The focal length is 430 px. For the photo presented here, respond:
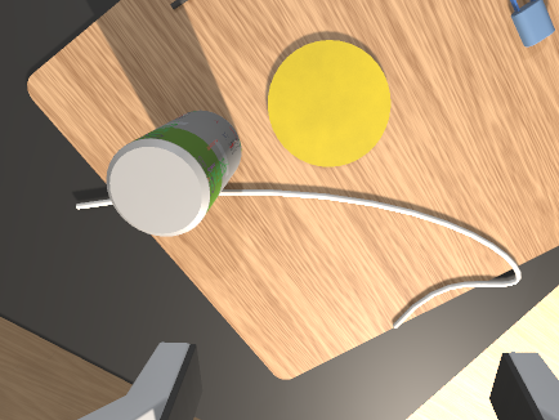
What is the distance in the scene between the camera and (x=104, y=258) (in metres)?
0.450

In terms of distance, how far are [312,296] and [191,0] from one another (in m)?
0.288

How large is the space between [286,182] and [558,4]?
0.261m

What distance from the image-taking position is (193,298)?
0.458m

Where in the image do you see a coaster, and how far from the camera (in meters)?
(329, 103), 0.364 meters

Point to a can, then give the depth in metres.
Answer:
[174, 173], 0.275 metres

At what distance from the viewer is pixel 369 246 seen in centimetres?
41.3

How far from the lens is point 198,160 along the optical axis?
0.914ft

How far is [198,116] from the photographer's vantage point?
0.351 m

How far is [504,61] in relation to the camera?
34.1 cm

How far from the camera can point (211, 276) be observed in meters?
0.443

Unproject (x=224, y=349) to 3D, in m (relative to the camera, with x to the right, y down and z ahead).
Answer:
(-0.060, 0.157, 0.480)

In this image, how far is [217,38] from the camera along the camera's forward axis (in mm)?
360

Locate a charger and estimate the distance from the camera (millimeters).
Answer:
(531, 18), 312 millimeters

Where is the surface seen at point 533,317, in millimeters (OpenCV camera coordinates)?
(708, 300, 1119)
